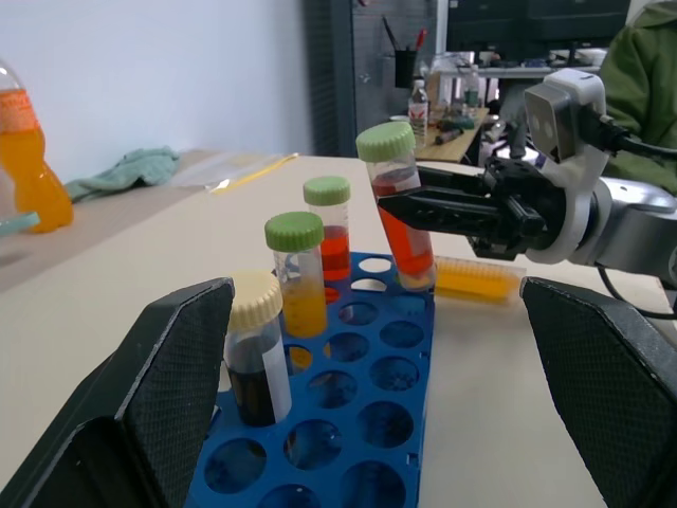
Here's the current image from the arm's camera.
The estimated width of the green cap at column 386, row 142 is 34 millimetres.
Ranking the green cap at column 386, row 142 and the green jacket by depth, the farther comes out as the green jacket.
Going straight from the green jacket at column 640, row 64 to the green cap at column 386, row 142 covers 939 millimetres.
